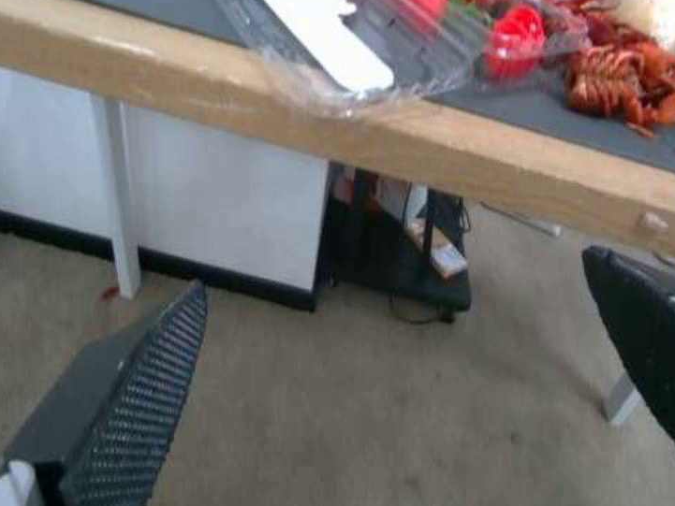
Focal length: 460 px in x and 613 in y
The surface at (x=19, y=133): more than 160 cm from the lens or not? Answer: No.
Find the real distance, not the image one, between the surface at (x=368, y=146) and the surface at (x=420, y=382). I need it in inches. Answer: Estimated: 36.8 in.
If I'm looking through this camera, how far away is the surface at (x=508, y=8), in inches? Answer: It's about 12.6 in away.
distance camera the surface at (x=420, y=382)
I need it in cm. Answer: That's 109.7 cm.
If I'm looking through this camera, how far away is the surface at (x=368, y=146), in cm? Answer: Close to 22.4 cm.
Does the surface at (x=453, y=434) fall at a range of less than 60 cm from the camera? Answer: No.
